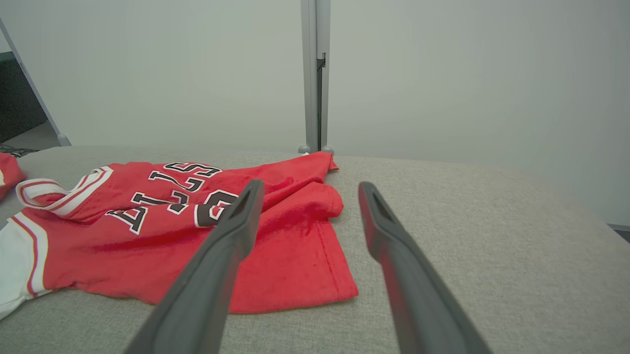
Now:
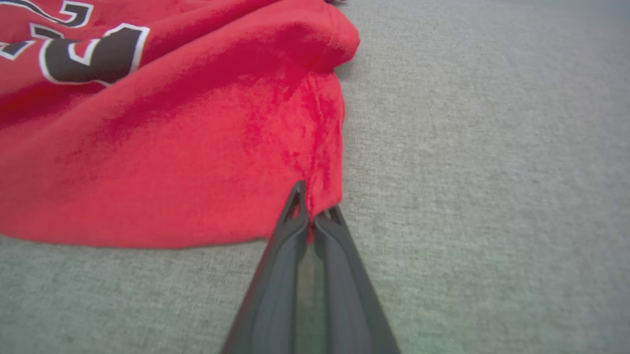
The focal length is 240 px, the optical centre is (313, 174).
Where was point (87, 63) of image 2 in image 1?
[217, 219]
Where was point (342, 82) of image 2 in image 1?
[335, 226]
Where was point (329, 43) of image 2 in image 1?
[327, 210]
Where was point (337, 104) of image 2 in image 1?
[332, 238]
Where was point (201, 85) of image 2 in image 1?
[267, 230]
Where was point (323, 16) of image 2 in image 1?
[325, 194]
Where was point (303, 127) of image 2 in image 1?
[316, 250]
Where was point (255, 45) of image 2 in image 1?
[294, 212]
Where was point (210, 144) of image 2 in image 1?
[271, 260]
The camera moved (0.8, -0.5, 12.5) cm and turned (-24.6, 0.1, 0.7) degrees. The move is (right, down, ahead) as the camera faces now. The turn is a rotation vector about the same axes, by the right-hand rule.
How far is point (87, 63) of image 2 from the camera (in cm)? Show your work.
Same point in image 1: (217, 219)
Lens distortion: too large to triangulate
Depth by eye ≈ 10.3 cm
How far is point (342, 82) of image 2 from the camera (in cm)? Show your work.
Same point in image 1: (335, 226)
Lens distortion: small
With the camera's turn undone = (335, 226) rotated by (24.6, -0.1, -0.7) degrees = (335, 121)
Shift in y = 121 - 82 = 39 px
Pixels from centre = 121 - 174 = -53 px
Depth = (focal length * move down - pixels from centre * move ahead) / shift = (240 * (-0.5) - (-53) * 12.5) / 39 = (-120 - (-662.5)) / 39 = 542.5 / 39 = 13.9 cm
